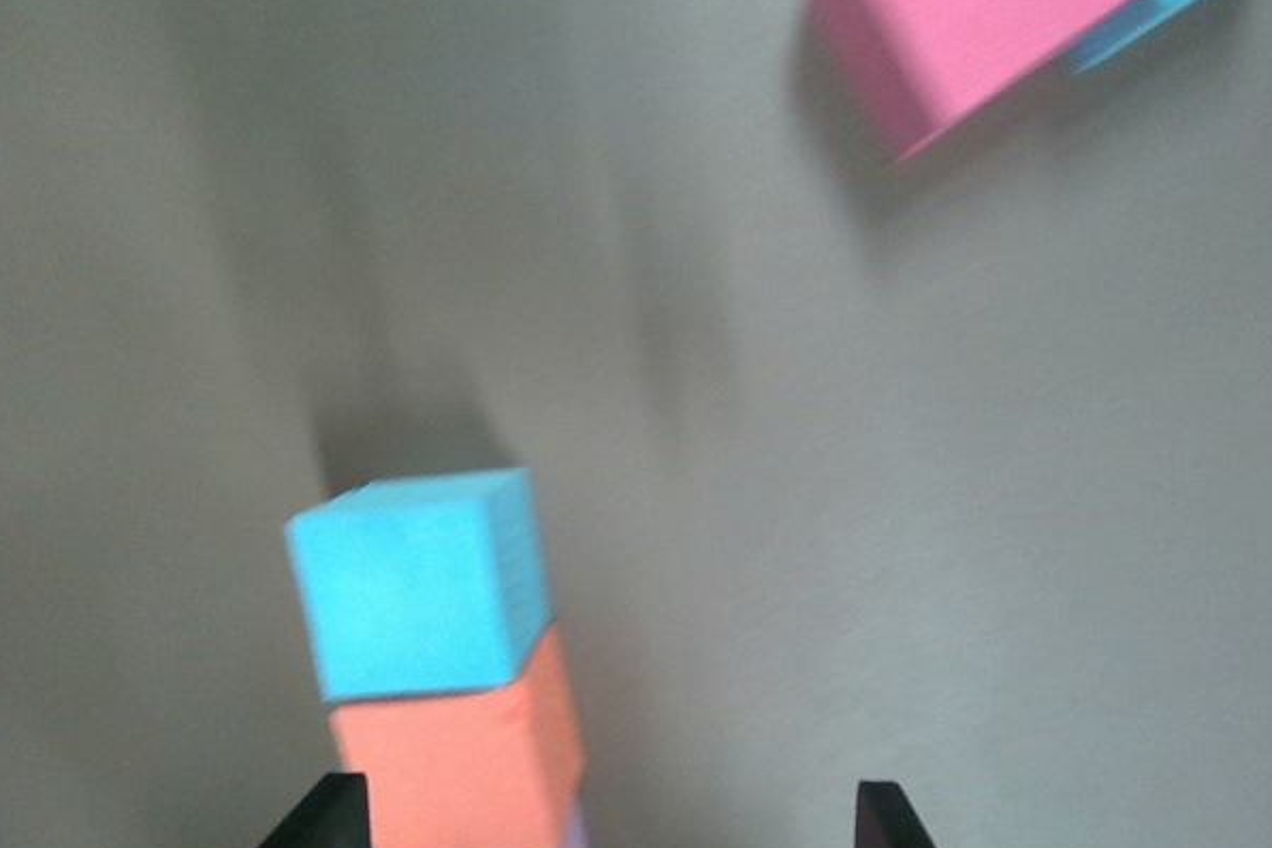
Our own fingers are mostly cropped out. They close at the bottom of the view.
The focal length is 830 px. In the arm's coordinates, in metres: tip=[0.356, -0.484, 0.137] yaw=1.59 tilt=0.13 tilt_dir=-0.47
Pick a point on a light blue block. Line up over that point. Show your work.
Light blue block: at (419, 575)
Spot straight below the gripper: (662, 598)
Gap right in the picture ≈ -0.070 m
Gap up in the picture ≈ 0.025 m
Picture right, in the arm's axes = (cos(yaw), sin(yaw)) = (cos(1.59), sin(1.59)) = (-0.019, 1.000)
Picture up, in the arm's axes = (-sin(yaw), cos(yaw)) = (-1.000, -0.019)
Move = gap right · picture right + gap up · picture up = -0.070 · (-0.019, 1.000) + 0.025 · (-1.000, -0.019) = (-0.024, -0.070) m
Goal = tip + move = (0.356, -0.484) + (-0.024, -0.070) = (0.332, -0.554) m
Length of the move = √((-0.024)² + (-0.070)²) = 0.074 m
Lined up before moving (within 0.02 m)? 0.074 ≥ 0.02, so no
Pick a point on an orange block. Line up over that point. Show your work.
Orange block: at (472, 774)
Spot straight below the gripper: (662, 598)
Gap right in the picture ≈ -0.059 m
Gap up in the picture ≈ -0.042 m
Picture right, in the arm's axes = (cos(yaw), sin(yaw)) = (cos(1.59), sin(1.59)) = (-0.019, 1.000)
Picture up, in the arm's axes = (-sin(yaw), cos(yaw)) = (-1.000, -0.019)
Move = gap right · picture right + gap up · picture up = -0.059 · (-0.019, 1.000) + (-0.042) · (-1.000, -0.019) = (0.043, -0.058) m
Goal = tip + move = (0.356, -0.484) + (0.043, -0.058) = (0.399, -0.542) m
Length of the move = √(0.043² + (-0.058)²) = 0.072 m
Lined up before moving (within 0.02 m)? 0.072 ≥ 0.02, so no
